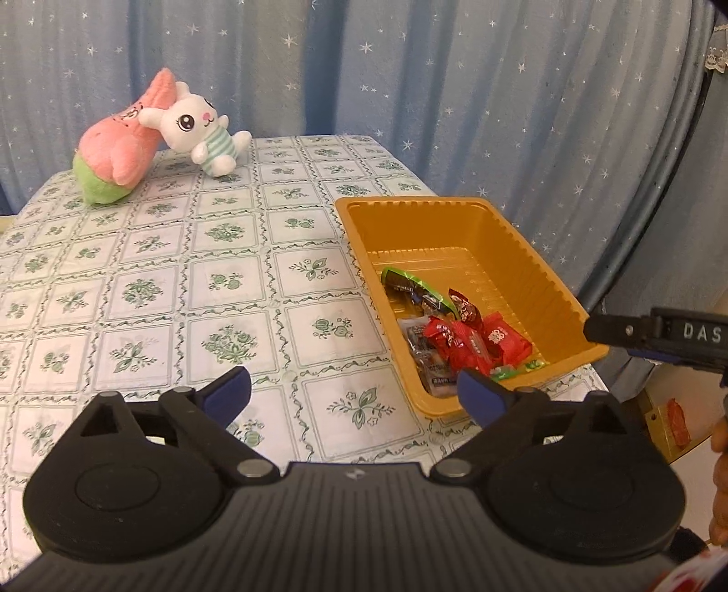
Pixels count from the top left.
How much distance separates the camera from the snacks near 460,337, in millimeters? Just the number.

247

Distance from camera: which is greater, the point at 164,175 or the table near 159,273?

point at 164,175

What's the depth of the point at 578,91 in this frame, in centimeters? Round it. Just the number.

69

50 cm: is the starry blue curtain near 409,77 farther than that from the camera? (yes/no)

Yes

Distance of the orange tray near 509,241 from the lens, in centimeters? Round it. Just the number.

38

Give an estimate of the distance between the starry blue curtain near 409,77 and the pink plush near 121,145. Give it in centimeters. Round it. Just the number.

64

